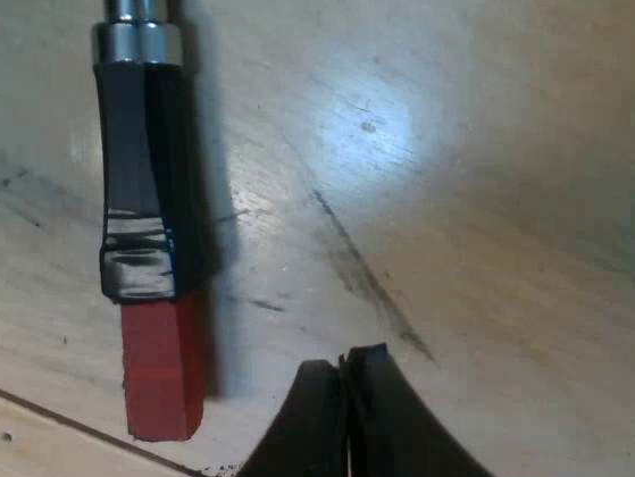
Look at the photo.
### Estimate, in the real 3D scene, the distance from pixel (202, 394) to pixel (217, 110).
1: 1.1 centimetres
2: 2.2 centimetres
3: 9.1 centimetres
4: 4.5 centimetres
3

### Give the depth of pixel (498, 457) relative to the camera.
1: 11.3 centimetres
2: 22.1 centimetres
2

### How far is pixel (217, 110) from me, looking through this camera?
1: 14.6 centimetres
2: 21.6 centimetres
2

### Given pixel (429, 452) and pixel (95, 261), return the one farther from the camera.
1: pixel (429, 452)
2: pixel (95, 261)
2

